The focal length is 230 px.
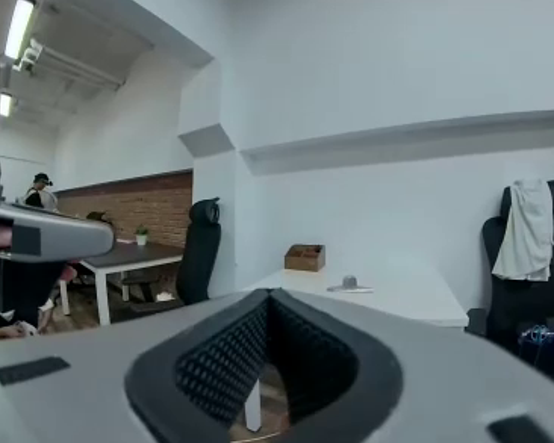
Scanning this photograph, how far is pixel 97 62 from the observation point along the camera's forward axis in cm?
218.9

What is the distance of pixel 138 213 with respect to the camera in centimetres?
236.5

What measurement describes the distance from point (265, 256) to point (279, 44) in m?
1.493

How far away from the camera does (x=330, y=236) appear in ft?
4.537

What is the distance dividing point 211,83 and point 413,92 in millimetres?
1274

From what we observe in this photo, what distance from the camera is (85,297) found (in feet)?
7.254

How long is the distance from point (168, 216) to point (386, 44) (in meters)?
2.230

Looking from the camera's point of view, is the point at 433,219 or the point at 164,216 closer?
the point at 433,219

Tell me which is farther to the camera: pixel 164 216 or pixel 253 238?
pixel 164 216

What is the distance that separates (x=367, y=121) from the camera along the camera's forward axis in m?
1.085

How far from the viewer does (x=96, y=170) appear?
2.710m

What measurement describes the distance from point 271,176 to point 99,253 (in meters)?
1.440

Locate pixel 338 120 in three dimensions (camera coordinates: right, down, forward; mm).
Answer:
(345, -550, 1155)

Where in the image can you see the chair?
(547, 351)

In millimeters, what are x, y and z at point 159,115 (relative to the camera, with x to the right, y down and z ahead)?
(-1189, -1035, 1966)

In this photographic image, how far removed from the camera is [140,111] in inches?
84.83

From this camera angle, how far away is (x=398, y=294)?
864mm

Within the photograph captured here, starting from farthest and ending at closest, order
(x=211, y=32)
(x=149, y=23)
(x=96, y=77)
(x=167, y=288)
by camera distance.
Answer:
(x=96, y=77)
(x=167, y=288)
(x=211, y=32)
(x=149, y=23)
